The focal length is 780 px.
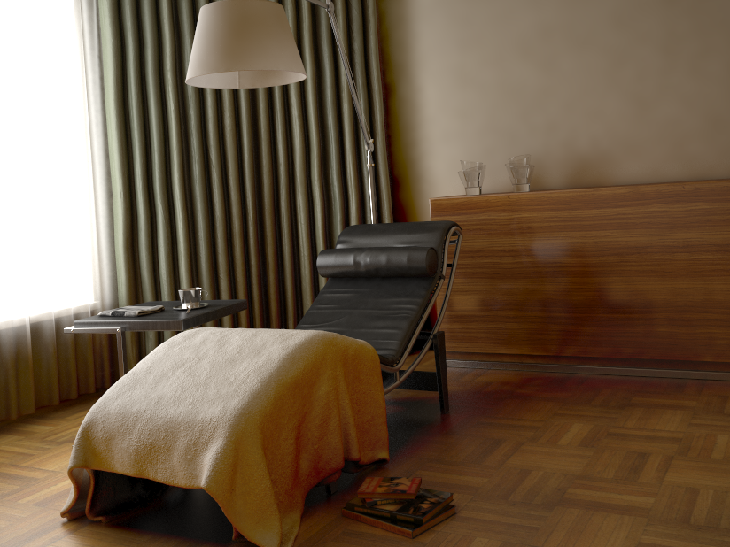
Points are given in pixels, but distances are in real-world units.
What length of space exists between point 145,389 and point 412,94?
268cm

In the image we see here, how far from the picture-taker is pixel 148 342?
13.9 feet

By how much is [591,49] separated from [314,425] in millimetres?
2620

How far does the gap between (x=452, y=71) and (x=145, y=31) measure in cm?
171

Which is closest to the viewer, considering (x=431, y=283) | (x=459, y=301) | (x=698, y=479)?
(x=698, y=479)

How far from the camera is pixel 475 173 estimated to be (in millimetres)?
4085

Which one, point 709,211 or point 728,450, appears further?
point 709,211

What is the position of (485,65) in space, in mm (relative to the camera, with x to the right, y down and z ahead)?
(681, -1175, 4323)

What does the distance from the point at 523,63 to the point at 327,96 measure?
1114 millimetres

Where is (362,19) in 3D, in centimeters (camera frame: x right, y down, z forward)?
(-2, -149, 446)

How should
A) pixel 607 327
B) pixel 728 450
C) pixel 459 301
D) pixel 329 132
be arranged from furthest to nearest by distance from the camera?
pixel 329 132 → pixel 459 301 → pixel 607 327 → pixel 728 450

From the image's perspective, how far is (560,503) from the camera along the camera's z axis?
239 cm

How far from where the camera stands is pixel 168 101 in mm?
4120

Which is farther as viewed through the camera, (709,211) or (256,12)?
(709,211)

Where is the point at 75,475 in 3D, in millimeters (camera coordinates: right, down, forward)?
(-866, 600, 2464)

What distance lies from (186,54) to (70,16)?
60cm

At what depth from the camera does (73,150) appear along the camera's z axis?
13.0 feet

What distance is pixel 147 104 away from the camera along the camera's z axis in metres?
4.12

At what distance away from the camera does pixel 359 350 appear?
2.78 meters

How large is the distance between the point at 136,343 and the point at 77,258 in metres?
0.55

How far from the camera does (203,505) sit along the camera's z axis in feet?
8.56

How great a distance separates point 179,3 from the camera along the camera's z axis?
13.5 feet

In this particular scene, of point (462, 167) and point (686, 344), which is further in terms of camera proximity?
point (462, 167)
